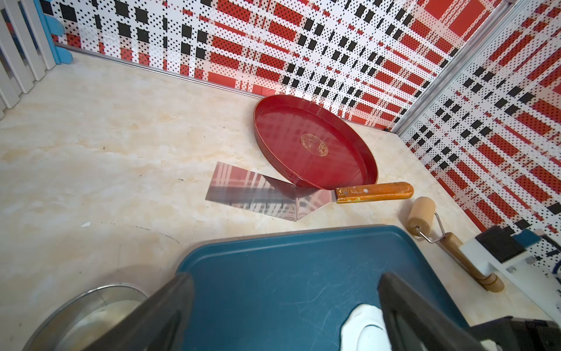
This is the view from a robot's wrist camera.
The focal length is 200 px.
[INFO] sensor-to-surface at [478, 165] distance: 581 mm
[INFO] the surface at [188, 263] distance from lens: 197 mm
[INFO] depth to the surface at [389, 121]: 750 mm
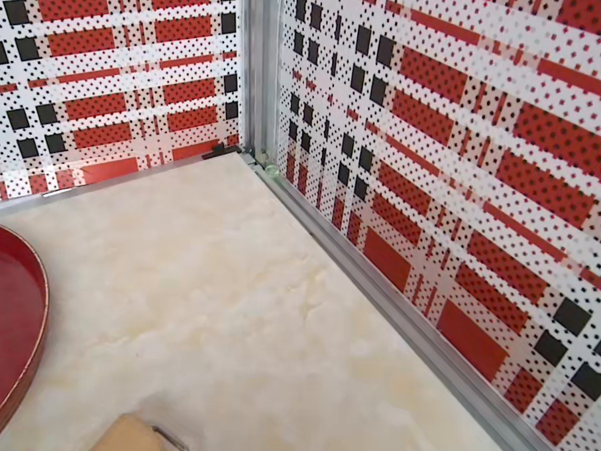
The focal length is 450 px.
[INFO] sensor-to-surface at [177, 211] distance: 481 mm
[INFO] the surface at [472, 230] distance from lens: 387 mm
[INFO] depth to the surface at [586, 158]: 300 mm
